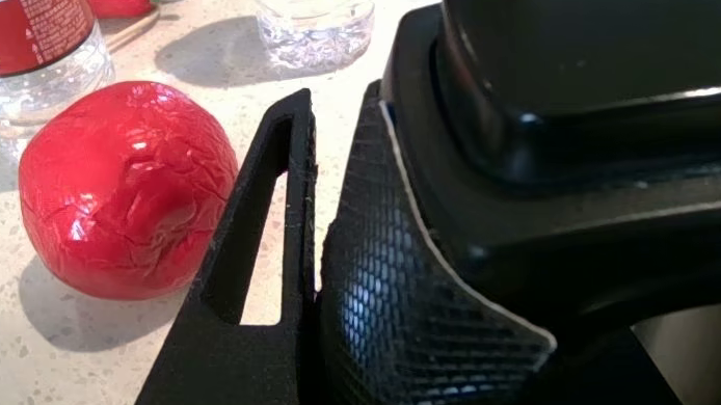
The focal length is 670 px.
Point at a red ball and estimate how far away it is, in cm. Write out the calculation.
Pixel: (130, 165)
Opposite edges: (78, 289), (163, 85)
Size in the image = sqrt((163 - 78)^2 + (289 - 85)^2) = 221 px
Actual size: about 7.9 cm
Distance = focal length * actual size / size in the image = 670 * 7.9 / 221 = 24.0 cm
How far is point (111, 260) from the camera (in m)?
0.226
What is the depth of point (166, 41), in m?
0.401
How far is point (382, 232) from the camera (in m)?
0.071
